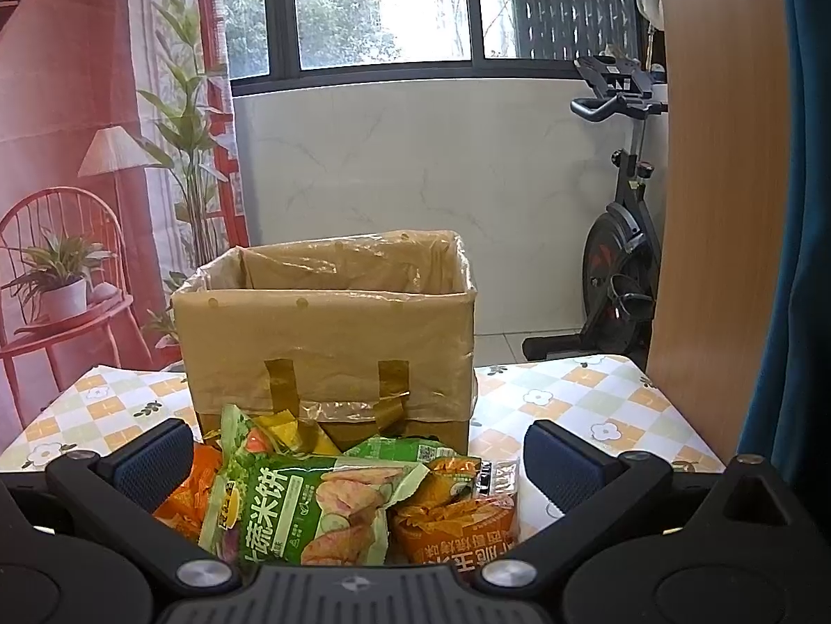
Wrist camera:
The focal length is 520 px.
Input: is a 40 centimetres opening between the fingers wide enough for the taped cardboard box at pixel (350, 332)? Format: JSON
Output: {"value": true}
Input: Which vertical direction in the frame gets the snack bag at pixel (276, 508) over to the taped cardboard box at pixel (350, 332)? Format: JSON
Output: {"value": "up"}
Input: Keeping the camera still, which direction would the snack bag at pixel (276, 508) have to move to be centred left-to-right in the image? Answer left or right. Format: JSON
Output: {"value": "right"}
